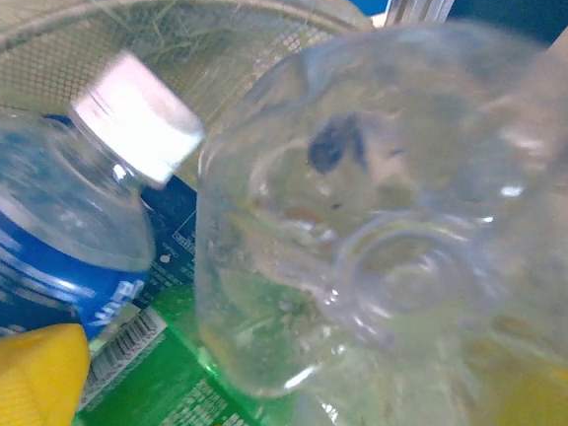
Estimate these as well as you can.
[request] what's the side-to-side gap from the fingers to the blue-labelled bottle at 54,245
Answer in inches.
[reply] Left 1.9 inches.
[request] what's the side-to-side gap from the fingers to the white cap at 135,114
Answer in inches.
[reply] Left 1.3 inches.
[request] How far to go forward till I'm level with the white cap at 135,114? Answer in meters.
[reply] About 0.021 meters.
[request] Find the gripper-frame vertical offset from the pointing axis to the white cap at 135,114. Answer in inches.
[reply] Up 2.0 inches.
